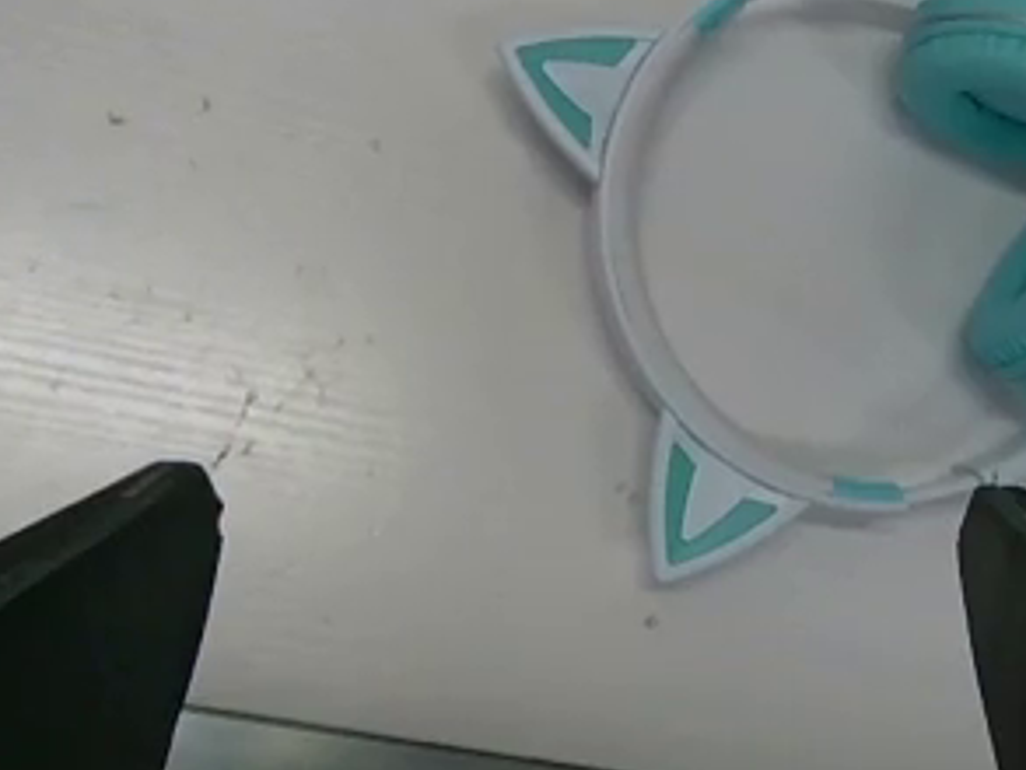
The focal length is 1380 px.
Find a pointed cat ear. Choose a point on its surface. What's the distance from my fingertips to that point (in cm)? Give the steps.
Where the fingertips would meet: pixel (581, 502), depth ≈ 14.9 cm
Pointed cat ear: pixel (572, 75), depth ≈ 42.4 cm
Ahead = object depth − fingertip depth = 42.4 − 14.9 = 27.5 cm
Right of the fingertips ≈ -1.4 cm
Down from the fingertips ≈ -10.1 cm
Distance = √(ahead² + right² + down²) = √(27.5² + (-1.4)² + (-10.1)²) = 29.3 cm
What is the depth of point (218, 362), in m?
0.402
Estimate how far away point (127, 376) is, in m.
0.394
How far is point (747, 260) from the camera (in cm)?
45.1
